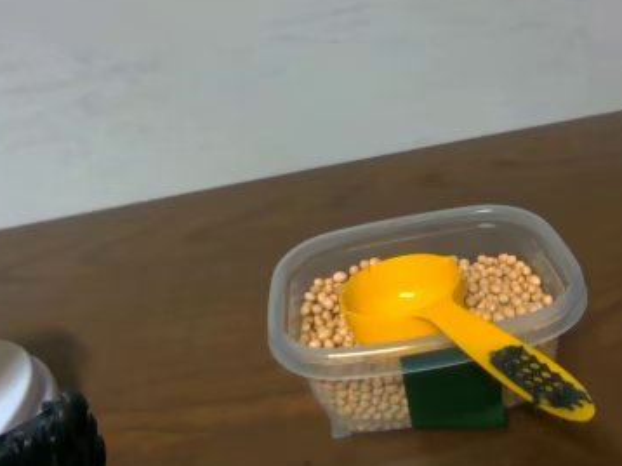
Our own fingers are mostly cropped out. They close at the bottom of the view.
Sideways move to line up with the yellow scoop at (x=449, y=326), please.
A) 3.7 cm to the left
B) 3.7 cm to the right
B
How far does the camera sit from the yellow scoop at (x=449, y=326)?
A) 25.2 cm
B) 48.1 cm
A
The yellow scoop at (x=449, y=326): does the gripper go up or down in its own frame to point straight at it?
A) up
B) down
B
